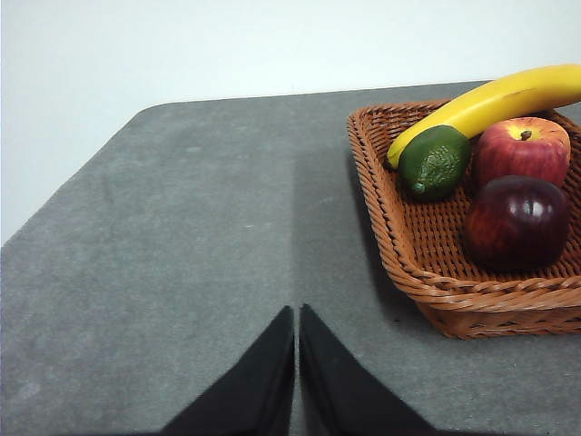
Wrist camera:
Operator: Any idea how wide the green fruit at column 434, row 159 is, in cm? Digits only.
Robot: 5.3
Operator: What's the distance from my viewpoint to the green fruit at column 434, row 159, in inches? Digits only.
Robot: 13.3
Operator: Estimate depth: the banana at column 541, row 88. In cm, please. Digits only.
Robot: 36.5
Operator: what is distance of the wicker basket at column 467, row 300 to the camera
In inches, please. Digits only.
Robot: 8.0
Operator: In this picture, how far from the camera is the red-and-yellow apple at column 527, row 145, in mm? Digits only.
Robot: 306
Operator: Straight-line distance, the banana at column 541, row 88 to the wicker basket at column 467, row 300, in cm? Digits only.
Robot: 25.9
